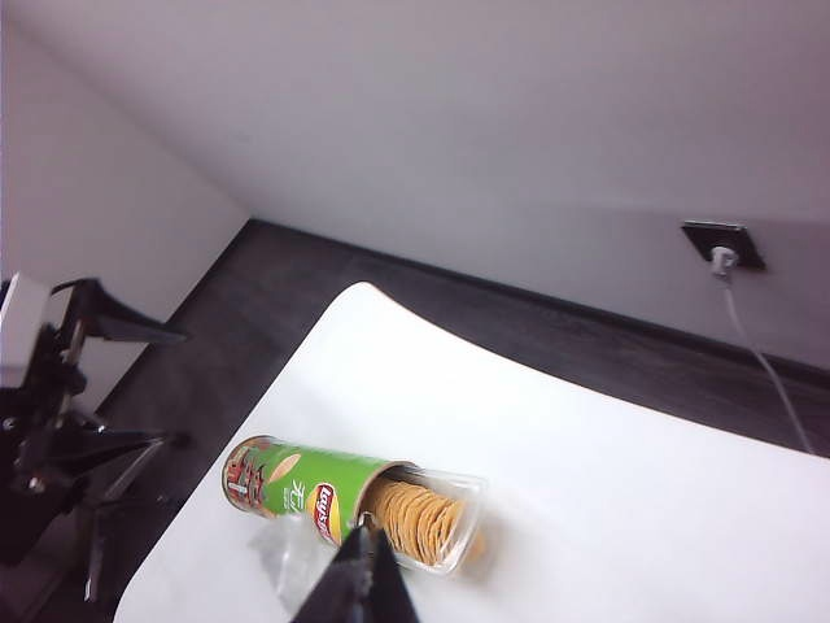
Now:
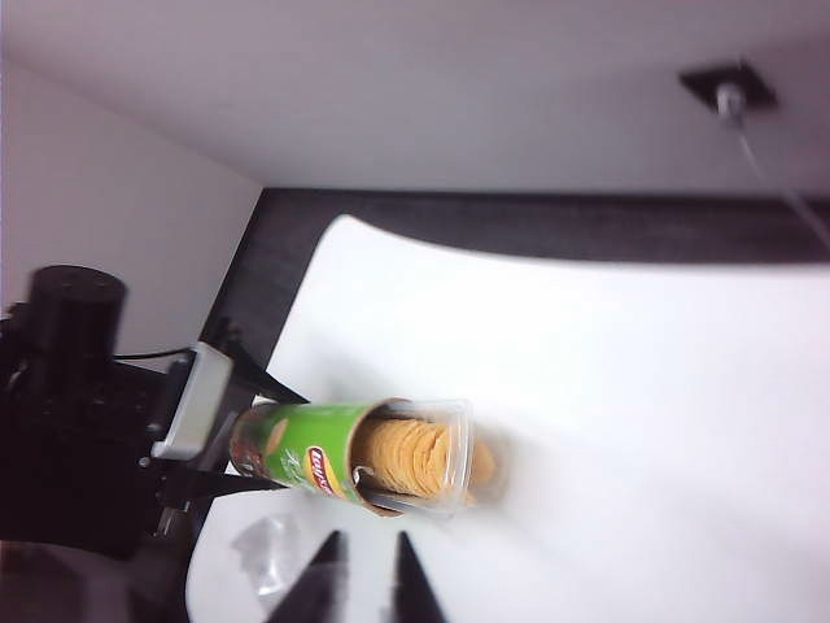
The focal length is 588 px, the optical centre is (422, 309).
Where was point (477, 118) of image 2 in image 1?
[487, 212]
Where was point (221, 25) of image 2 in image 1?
[269, 69]
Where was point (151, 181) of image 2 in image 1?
[142, 186]
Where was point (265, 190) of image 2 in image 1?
[250, 221]
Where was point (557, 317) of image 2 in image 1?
[576, 431]
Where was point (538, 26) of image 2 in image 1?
[570, 153]
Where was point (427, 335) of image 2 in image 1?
[437, 416]
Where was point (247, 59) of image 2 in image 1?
[282, 104]
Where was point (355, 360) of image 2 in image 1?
[355, 421]
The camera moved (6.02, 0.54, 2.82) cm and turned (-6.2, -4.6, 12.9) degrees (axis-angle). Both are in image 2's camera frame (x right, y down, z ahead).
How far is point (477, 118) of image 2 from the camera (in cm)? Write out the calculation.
Match in image 1: (487, 212)
Lens distortion: small
Corrected for the turn = (487, 212) rotated by (6.2, 4.6, -12.9) degrees = (506, 126)
Shift in x = 506 - 477 = 29 px
Pixels from centre = 506 - 422 = 84 px
Depth = (focal length * move right - pixels from centre * move ahead) / shift = (588 * 6.02 - 84 * 2.82) / 29 = (3539.76 - 236.88) / 29 = 3302.88 / 29 = 113.9 cm
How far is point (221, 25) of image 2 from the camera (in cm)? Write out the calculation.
Match in image 1: (269, 69)
Lens distortion: small
Corrected for the turn = (269, 69) rotated by (6.2, 4.6, -12.9) degrees = (254, 35)
Shift in x = 254 - 221 = 33 px
Pixels from centre = 254 - 422 = -168 px
Depth = (focal length * move right - pixels from centre * move ahead) / shift = (588 * 6.02 - (-168) * 2.82) / 33 = (3539.76 - (-473.76)) / 33 = 4013.52 / 33 = 121.6 cm
